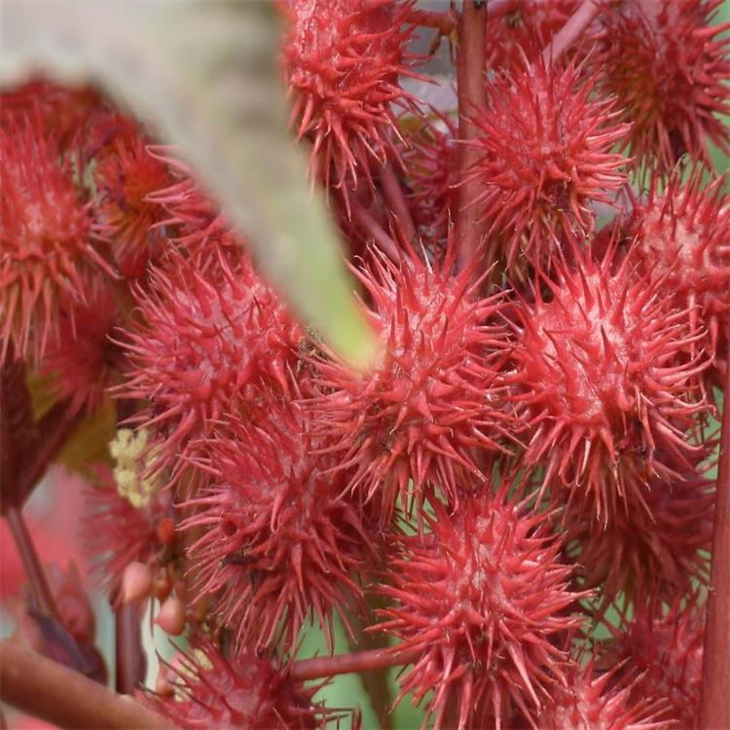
Measured from the camera, the red stem at [349, 663] is 202 millimetres away.
With the red spiky seed pod at [418, 384] set to zero depth, the spot at pixel [89, 166] sits at 58 millimetres.
The camera's distance to the leaf stem at [31, 562] comes out to 247 millimetres.
By my estimate, the spot at pixel [460, 545] is 185 millimetres from the camera.
The range from the camera to the spot at pixel [457, 362] is 183 millimetres.
The depth of the spot at pixel [451, 318] is 183 millimetres.
The red spiky seed pod at [418, 384] and the leaf stem at [31, 562] are 94 millimetres apart.
